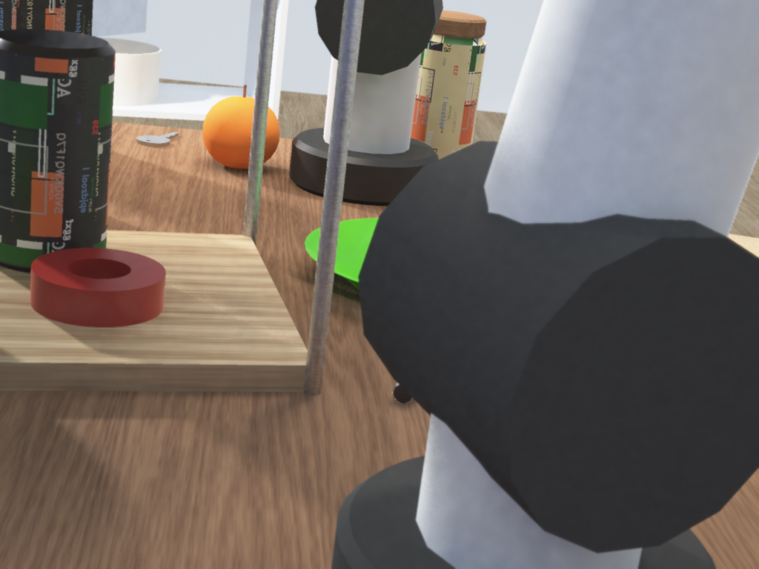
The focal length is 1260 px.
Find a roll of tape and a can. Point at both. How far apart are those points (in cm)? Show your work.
Roll of tape: at (97, 297), depth: about 61.3 cm
Can: at (53, 143), depth: about 65.4 cm
Offset in the image plane: about 8.5 cm
Depth offset = 65.4 - 61.3 = 4.1 cm
Total distance = sqrt(offset in the image plane^2 + depth offset^2) = sqrt(8.5^2 + 4.1^2) = 9.4 cm
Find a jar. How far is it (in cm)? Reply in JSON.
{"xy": [450, 83], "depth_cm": 103.1}
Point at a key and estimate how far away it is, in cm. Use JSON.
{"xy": [156, 140], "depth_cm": 104.7}
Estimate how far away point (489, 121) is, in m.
5.18
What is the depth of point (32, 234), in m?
0.67
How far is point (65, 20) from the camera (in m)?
0.80
